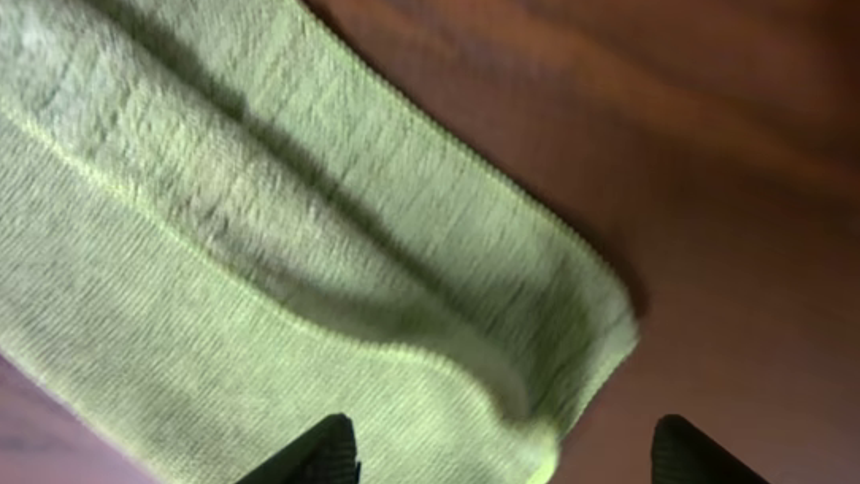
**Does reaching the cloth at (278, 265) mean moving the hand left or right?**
I'm going with left.

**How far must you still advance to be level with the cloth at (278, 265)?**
Roughly 7.1 centimetres ahead of the tips.

